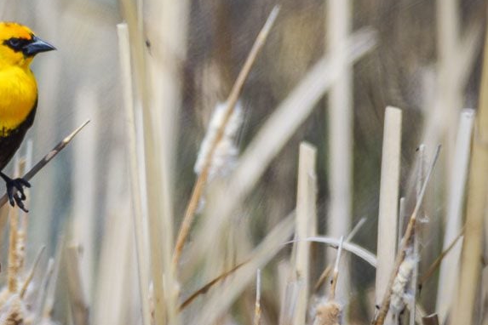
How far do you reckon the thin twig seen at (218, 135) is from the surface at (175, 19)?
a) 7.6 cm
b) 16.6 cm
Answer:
b) 16.6 cm
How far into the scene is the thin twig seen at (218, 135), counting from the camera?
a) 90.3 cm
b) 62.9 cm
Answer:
a) 90.3 cm
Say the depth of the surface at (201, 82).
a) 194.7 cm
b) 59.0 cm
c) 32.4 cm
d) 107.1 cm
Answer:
d) 107.1 cm
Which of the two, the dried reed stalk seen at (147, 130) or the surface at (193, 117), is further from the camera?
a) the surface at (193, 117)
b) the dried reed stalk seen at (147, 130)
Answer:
a) the surface at (193, 117)
